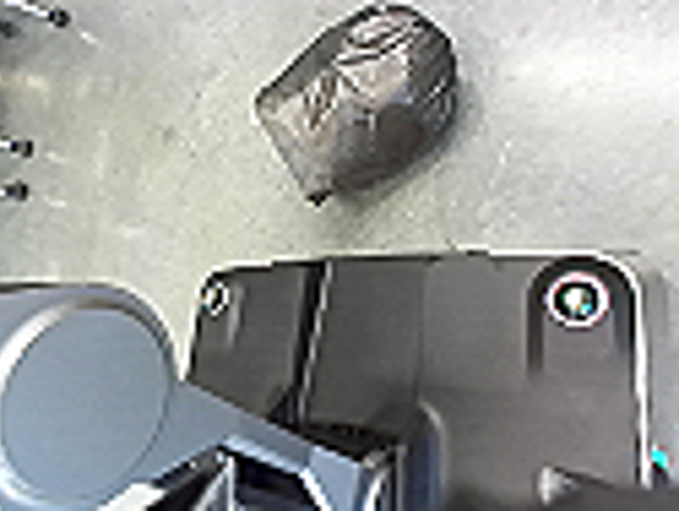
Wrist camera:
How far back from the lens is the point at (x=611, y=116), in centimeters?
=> 77.4 centimeters
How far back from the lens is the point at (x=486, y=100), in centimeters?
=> 88.0 centimeters
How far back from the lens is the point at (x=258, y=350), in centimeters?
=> 73.1 centimeters
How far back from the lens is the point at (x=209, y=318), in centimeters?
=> 80.3 centimeters
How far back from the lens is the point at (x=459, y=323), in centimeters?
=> 57.1 centimeters
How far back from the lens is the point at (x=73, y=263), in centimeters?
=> 157.4 centimeters
